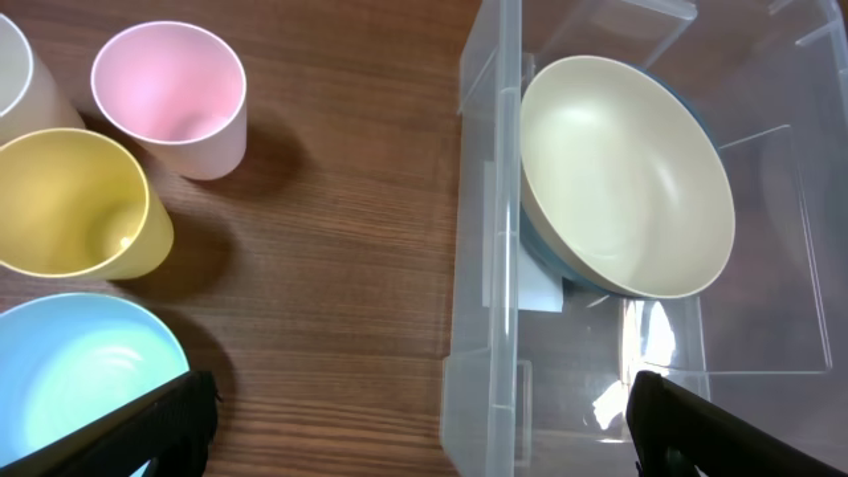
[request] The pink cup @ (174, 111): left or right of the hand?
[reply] left
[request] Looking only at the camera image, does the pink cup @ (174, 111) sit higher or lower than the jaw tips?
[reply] higher
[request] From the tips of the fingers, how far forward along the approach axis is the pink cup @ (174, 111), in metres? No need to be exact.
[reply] 0.24
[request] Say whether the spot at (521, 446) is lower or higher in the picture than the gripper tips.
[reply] lower
